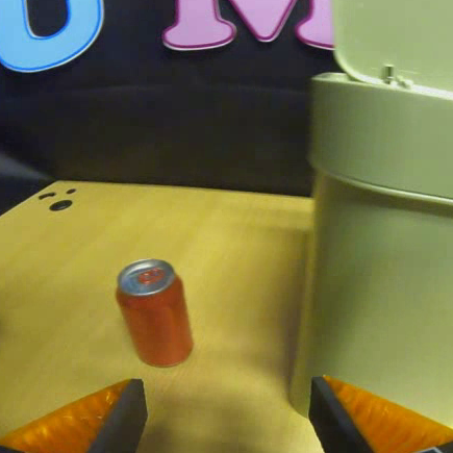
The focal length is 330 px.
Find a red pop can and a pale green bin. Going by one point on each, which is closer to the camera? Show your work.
Red pop can: pixel (154, 313), depth ~ 28.5 cm
Pale green bin: pixel (441, 276), depth ~ 12.9 cm
Comparison: 12.9 < 28.5
Closer: pale green bin
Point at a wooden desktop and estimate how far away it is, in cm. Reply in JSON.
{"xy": [23, 327], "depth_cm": 37.8}
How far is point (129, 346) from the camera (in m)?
0.358
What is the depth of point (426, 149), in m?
0.100
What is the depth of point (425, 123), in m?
0.095
